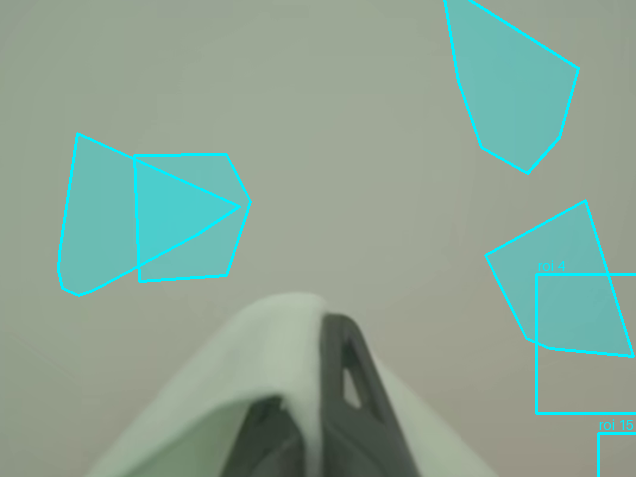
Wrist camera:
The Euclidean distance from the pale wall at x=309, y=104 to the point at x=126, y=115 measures 3.6 inches.
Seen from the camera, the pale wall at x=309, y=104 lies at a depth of 10.8 inches.
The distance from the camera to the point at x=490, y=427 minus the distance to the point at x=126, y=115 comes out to 2.3 inches.
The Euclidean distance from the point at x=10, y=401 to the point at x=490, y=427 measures 8.3 inches.
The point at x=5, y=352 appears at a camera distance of 7.5 inches.
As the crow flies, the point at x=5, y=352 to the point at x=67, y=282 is 1.2 inches.
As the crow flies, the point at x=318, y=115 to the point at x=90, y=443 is 6.7 inches.
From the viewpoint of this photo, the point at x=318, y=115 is 10.8 inches away.
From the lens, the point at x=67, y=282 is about 7.8 inches away.
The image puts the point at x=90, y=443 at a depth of 7.9 inches.
